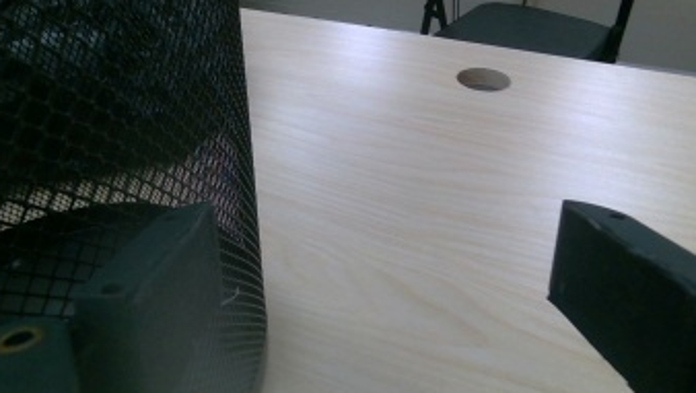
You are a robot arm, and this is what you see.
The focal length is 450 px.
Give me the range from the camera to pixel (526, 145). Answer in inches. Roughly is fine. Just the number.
13

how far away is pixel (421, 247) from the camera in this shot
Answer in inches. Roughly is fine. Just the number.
10

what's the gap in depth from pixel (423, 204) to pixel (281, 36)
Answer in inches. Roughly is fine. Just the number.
9

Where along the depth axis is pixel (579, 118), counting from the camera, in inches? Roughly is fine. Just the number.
14

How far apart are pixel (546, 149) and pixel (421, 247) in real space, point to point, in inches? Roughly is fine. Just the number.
6

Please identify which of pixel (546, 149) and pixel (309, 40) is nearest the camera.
pixel (546, 149)

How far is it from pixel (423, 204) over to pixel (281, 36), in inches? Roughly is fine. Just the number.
13

